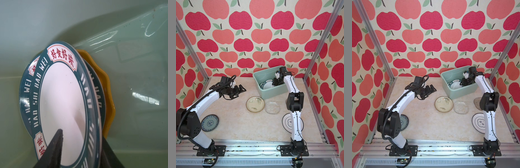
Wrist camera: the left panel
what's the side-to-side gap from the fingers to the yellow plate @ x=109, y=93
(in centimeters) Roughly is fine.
5 cm to the right.
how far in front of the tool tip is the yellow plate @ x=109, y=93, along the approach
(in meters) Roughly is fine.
About 0.06 m.
